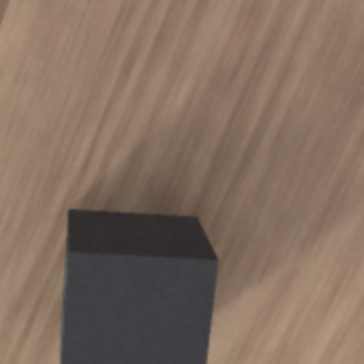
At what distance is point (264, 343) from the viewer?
13.97 inches

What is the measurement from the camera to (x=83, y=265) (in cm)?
28.5

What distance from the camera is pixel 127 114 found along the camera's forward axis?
0.32 meters

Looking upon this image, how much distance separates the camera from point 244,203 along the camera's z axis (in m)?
0.34

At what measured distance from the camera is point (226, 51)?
32.3 centimetres

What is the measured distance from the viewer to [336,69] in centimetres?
33.0
